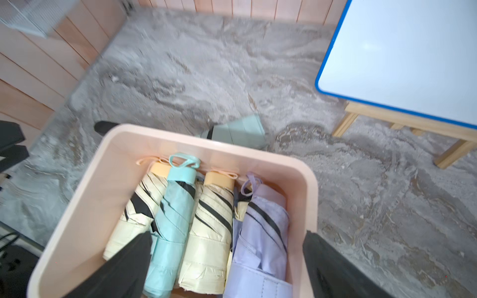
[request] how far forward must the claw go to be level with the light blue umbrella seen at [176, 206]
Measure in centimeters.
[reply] about 11.9 centimeters
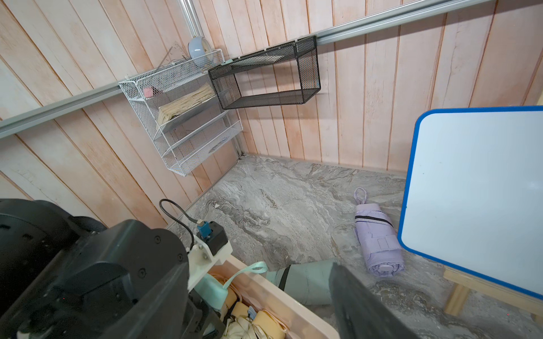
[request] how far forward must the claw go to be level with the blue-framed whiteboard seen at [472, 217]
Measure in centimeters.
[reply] about 14.7 centimeters
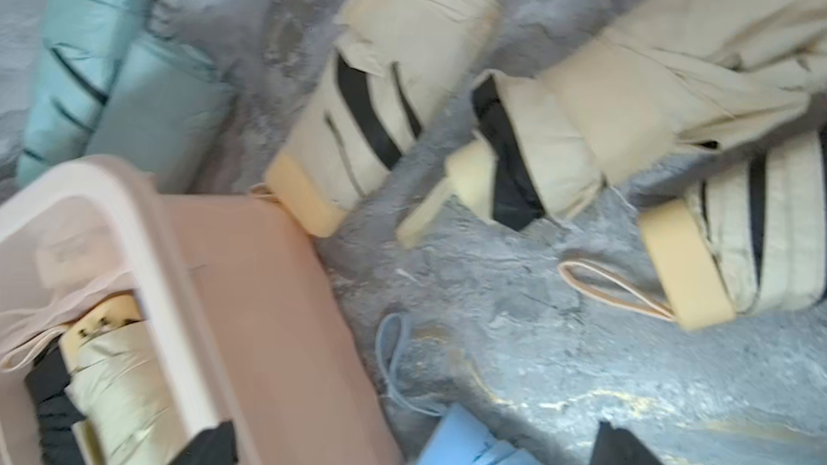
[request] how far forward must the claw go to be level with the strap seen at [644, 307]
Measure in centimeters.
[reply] about 12.8 centimeters
